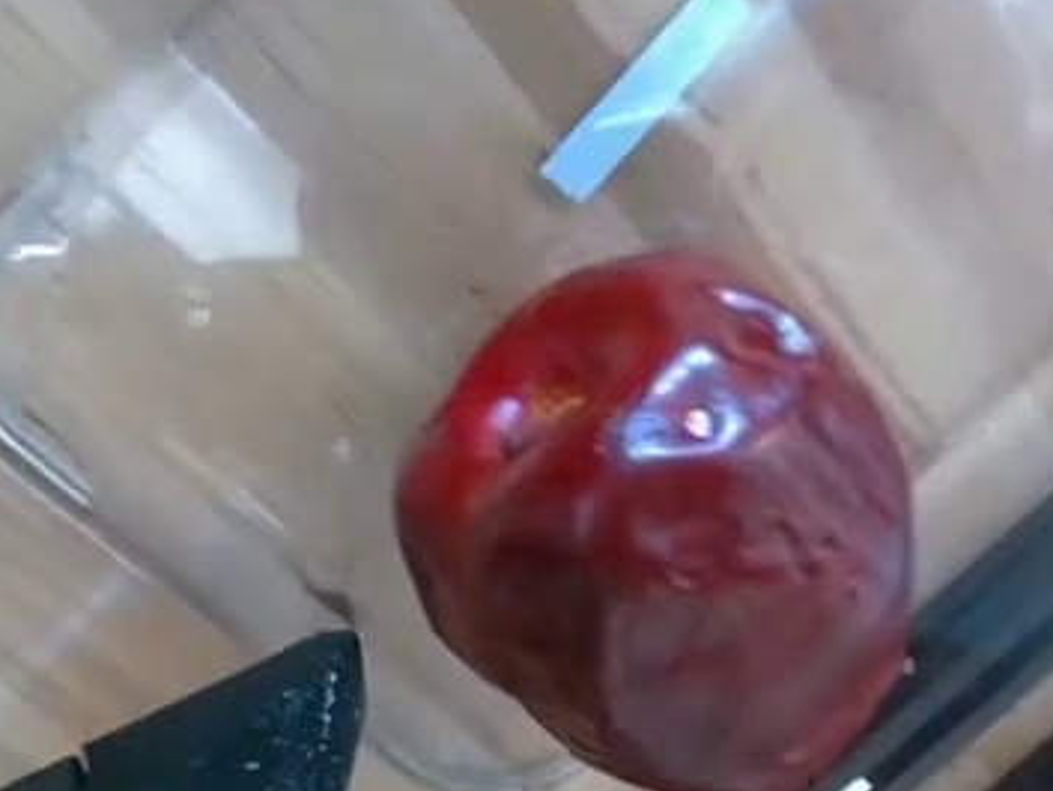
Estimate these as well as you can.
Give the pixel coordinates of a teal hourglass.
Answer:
I can't answer that: there isn't a teal hourglass in the photo.
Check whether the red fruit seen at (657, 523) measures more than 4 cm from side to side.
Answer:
yep
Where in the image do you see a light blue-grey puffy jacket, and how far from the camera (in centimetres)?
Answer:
I'd need a view that shows the light blue-grey puffy jacket, and this one doesn't.
